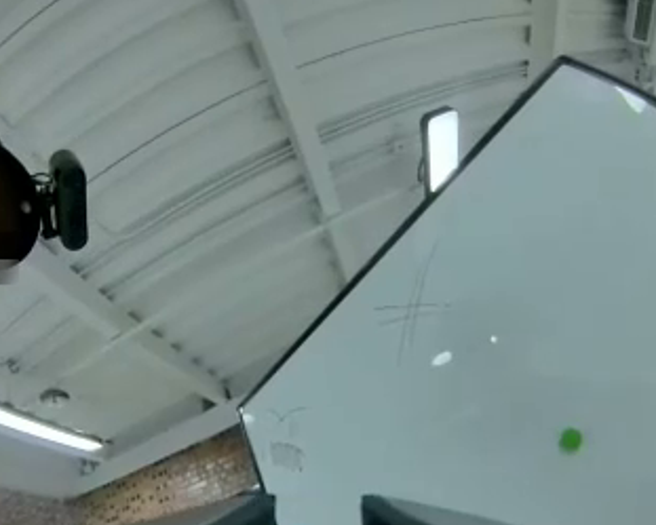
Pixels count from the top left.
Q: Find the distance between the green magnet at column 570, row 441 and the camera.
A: 33.7 centimeters.
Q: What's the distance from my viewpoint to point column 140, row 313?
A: 205.9 centimeters.
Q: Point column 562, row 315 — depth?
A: 41.3 centimeters.
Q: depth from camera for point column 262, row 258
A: 201.6 centimeters.
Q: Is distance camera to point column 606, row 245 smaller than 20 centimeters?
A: Nope.
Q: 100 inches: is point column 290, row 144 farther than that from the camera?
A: Nope.
